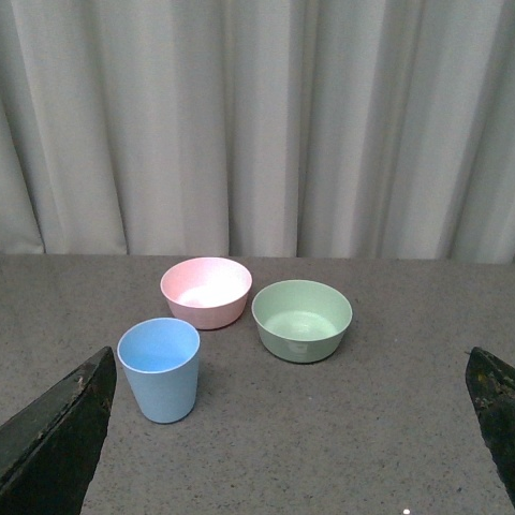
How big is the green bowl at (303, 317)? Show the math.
Actual size: about 11.2 cm
Endpoints: (256, 321), (350, 321)
Apparent size = 350 - 256 = 94 px
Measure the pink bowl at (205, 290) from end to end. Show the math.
Actual size: about 11.1 cm
Endpoints: (163, 293), (247, 293)
Apparent size = 247 - 163 = 84 px
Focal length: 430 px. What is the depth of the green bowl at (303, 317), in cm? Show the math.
Distance = focal length * actual size / apparent size = 430 * 11.2 / 94 = 51.2 cm
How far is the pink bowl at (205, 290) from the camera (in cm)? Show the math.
Distance = focal length * actual size / apparent size = 430 * 11.1 / 84 = 56.8 cm
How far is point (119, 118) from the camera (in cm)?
61.0
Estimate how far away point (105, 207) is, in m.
0.67
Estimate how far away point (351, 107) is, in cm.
60.5
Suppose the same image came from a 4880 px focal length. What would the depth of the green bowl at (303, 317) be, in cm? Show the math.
Distance = focal length * actual size / apparent size = 4880 * 11.2 / 94 = 581.4 cm
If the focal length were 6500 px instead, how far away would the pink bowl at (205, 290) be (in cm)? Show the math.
Distance = focal length * actual size / apparent size = 6500 * 11.1 / 84 = 858.9 cm
